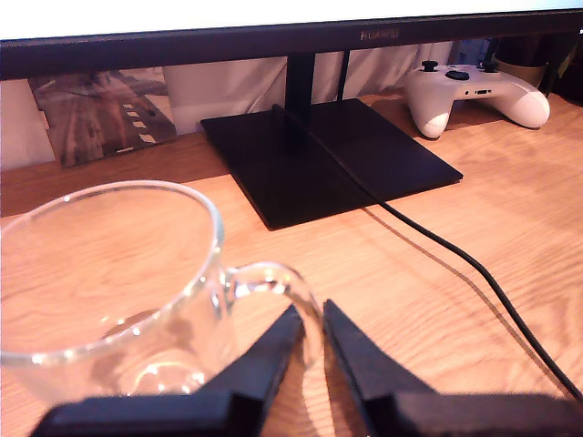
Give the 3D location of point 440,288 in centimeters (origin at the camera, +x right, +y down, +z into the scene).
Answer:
(8.6, 3.8, 25.7)

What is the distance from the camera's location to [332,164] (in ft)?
1.186

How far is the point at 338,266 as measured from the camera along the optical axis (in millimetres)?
268

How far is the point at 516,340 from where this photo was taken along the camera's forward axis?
229mm

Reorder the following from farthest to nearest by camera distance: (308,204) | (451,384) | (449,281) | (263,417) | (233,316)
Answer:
(308,204), (449,281), (233,316), (451,384), (263,417)

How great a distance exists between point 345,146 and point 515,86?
0.208 metres

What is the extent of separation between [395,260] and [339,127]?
0.640ft

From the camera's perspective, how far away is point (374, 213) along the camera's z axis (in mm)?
317

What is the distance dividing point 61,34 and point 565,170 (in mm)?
411

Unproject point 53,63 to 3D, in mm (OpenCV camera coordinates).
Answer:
(-125, -83, 208)

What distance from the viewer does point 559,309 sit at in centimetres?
24.9

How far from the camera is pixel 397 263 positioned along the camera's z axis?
0.273m

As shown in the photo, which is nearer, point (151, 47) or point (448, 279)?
point (151, 47)

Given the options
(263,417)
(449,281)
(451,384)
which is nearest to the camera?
(263,417)

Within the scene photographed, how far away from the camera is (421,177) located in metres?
0.353

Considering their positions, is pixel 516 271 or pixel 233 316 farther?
pixel 516 271

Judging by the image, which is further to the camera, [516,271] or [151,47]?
[516,271]

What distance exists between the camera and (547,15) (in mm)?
340

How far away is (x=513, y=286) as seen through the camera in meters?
0.262

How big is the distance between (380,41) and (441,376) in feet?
0.716

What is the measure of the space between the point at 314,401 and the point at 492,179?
0.268 meters

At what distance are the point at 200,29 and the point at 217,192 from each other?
0.127 meters

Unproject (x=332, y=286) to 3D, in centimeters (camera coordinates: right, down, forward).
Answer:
(1.9, 3.7, 25.3)
